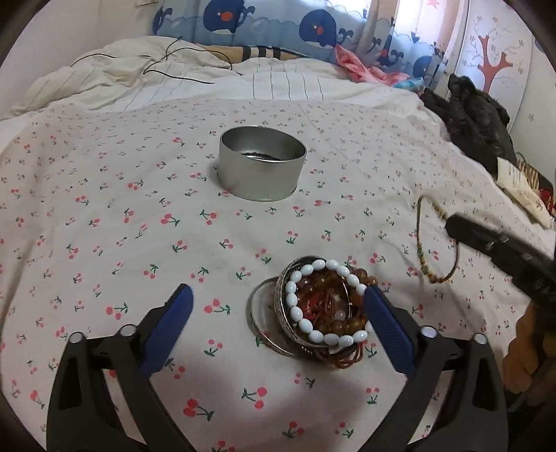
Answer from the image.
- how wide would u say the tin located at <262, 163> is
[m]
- It's about 0.091 metres across.
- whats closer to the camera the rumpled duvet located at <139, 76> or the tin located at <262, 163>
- The tin is the nearer one.
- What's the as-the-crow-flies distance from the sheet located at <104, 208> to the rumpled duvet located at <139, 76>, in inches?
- About 24.9 inches, straight-line.
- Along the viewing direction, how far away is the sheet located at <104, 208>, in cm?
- That's 17.9 centimetres.
